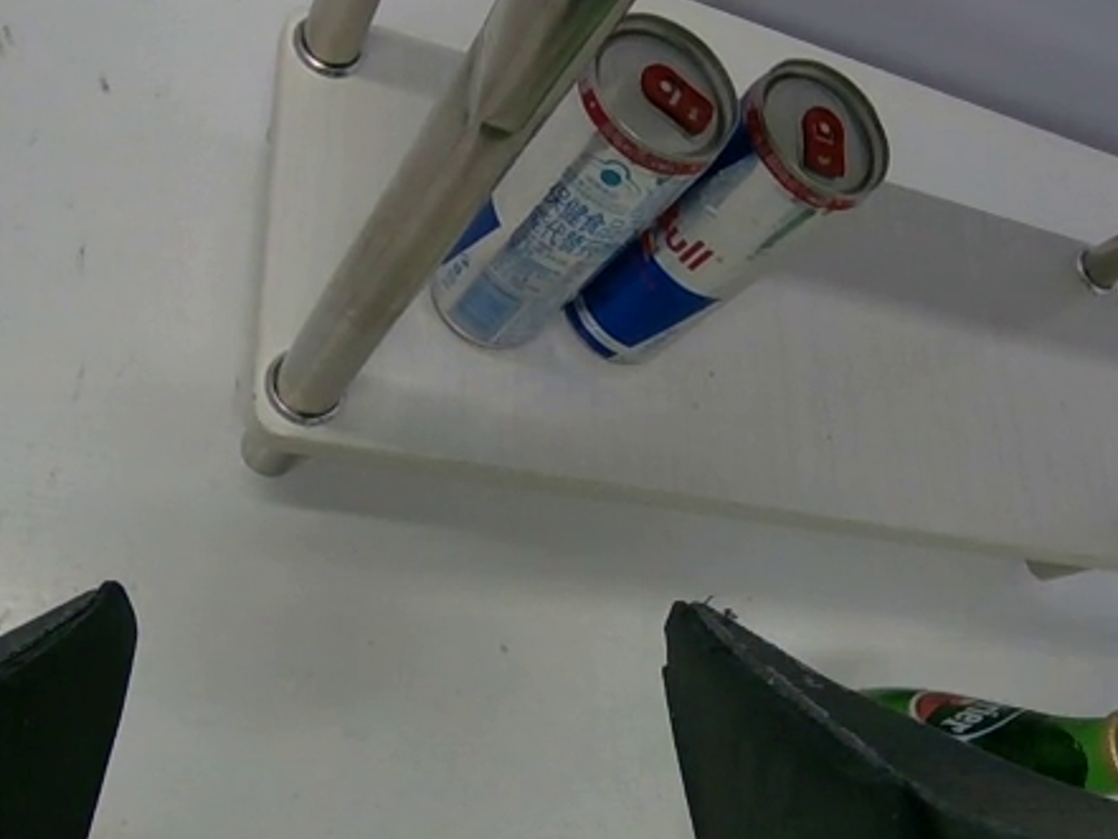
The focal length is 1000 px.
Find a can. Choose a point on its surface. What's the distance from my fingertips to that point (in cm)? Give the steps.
Where the fingertips would meet: pixel (395, 618), depth: about 14.9 cm
Can: pixel (807, 153), depth: about 31.3 cm
Forward = object depth - fingertip depth = 31.3 - 14.9 = 16.4 cm
Right of the fingertips: about 12.4 cm
Down from the fingertips: about -12.8 cm
Straight-line distance = sqrt(forward^2 + right^2 + down^2) = sqrt(16.4^2 + 12.4^2 + (-12.8)^2) = 24.2 cm
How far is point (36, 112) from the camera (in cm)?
42.9
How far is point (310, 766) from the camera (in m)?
0.39
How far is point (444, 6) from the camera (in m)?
0.53
